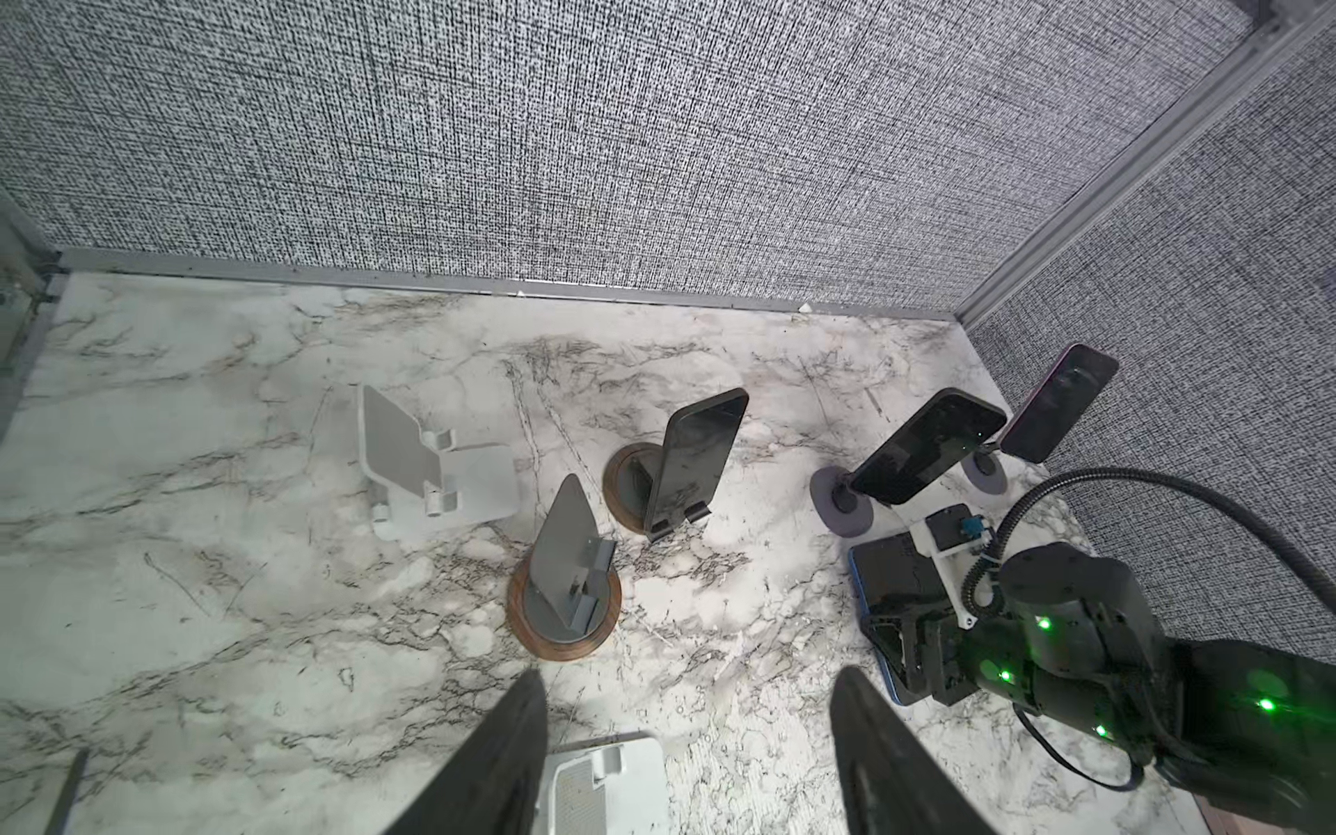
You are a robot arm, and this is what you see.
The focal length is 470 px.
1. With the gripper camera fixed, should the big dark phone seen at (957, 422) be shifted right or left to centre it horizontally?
left
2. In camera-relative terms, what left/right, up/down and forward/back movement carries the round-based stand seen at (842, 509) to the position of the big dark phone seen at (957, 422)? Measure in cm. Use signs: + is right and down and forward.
[6.3, -9.3, -12.3]
